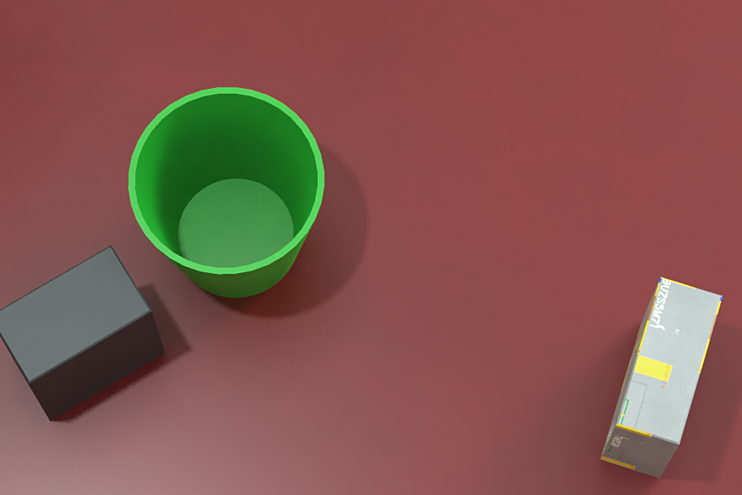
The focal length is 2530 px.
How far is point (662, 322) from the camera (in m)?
1.147
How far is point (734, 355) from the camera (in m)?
1.226
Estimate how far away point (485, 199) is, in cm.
124.8
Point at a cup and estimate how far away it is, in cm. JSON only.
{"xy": [227, 188], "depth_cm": 124.5}
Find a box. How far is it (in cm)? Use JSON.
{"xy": [662, 377], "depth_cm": 114.0}
